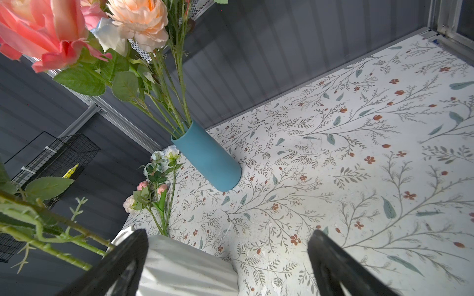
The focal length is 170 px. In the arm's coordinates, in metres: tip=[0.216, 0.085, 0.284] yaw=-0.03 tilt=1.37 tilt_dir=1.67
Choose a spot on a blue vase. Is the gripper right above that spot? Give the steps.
Blue vase: pixel (205, 158)
Where the gripper would land: below the image
Offset right in the image: about -0.152 m
Offset up in the image: about 0.255 m
Image right, in the arm's axes = (cos(yaw), sin(yaw)) = (cos(-0.03), sin(-0.03)) = (1.000, -0.030)
Image up, in the arm's axes = (-sin(yaw), cos(yaw)) = (0.030, 1.000)
Move = offset right * image right + offset up * image up = -0.152 * (1.000, -0.030) + 0.255 * (0.030, 1.000) = (-0.144, 0.260) m
New position = tip + move = (0.216, 0.085) + (-0.144, 0.260) = (0.072, 0.345) m
Length of the move = sqrt((-0.144)^2 + 0.260^2) = 0.297 m
Lined up (within 0.02 m)? 0.297 >= 0.02, so no
